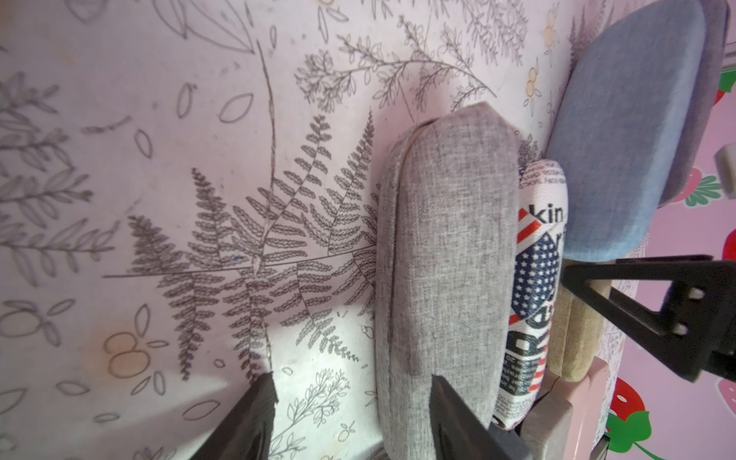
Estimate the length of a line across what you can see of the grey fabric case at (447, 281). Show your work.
Actual span ~ 5.8 cm
Edge pixels: (376, 279), (512, 284)
Apparent span = sqrt((512 - 376)**2 + (284 - 279)**2) = 136 px
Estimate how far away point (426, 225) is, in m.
0.09
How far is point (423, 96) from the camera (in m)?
0.12
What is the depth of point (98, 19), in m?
0.06
